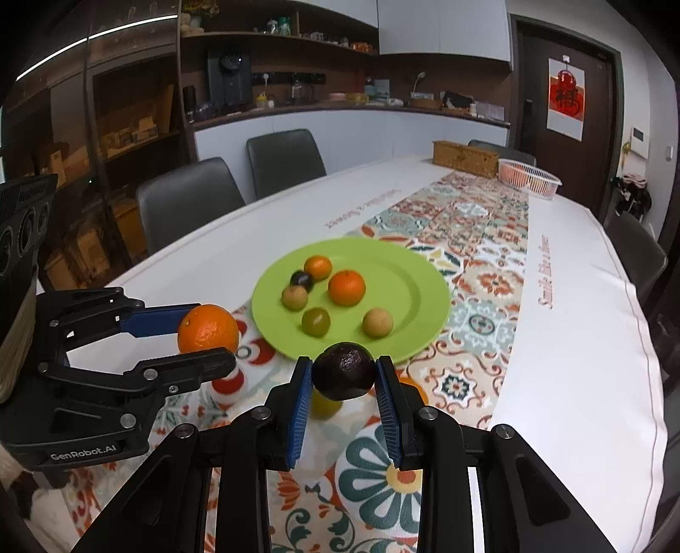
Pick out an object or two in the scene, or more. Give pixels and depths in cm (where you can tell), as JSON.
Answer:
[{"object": "dark wrinkled fruit", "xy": [343, 371], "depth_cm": 11.0}, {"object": "yellowish fruit", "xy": [326, 405]}]

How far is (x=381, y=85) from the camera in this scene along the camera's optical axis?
1.781 metres

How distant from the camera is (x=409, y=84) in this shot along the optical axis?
5.381 feet

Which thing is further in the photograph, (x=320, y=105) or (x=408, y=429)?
(x=320, y=105)

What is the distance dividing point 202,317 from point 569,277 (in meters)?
0.499

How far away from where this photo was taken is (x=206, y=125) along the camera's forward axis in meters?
0.767

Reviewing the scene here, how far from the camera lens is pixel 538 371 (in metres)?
0.204

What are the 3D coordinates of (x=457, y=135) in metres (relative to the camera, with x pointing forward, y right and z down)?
(1.509, 0.809, -1.128)

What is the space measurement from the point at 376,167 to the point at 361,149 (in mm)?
853

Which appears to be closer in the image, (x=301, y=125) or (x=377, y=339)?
(x=377, y=339)

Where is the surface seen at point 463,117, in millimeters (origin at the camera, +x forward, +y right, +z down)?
(1407, 846, -1242)

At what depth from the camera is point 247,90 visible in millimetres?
1082

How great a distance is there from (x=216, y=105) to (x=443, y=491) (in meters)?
1.241

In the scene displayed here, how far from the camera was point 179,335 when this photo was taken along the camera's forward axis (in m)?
0.124

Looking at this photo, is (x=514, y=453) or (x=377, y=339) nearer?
(x=514, y=453)

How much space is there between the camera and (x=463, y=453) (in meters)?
0.055

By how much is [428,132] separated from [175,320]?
2.049 meters

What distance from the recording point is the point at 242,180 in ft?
3.290
